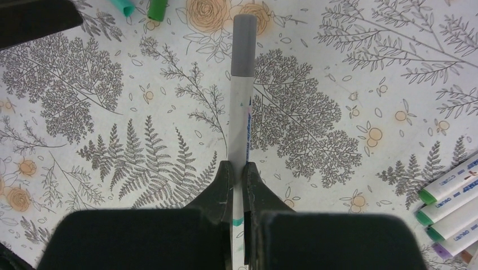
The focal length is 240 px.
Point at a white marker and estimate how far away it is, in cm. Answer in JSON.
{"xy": [244, 30], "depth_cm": 12.1}
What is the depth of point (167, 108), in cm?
22.6
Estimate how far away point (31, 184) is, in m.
0.258
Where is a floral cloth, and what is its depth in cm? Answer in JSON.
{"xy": [115, 85], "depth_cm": 23.1}
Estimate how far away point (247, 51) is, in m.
0.123
